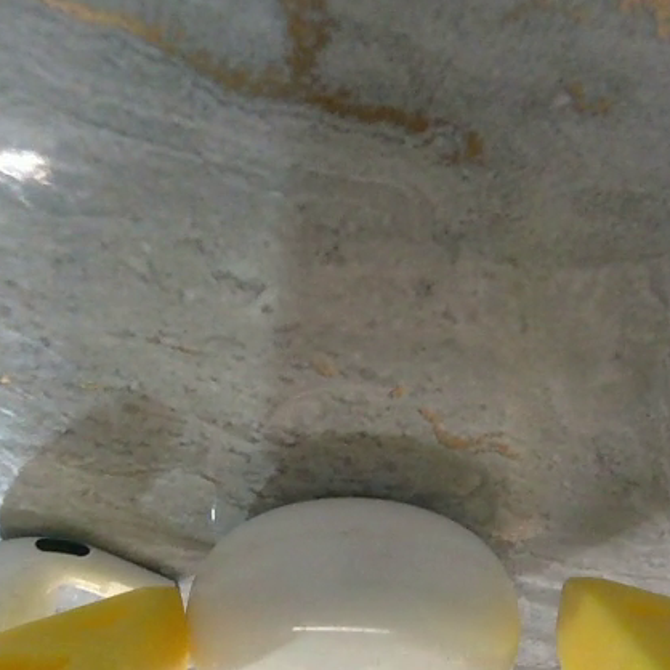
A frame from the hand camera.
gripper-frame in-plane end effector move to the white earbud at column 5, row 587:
6 centimetres to the left, 0 centimetres up
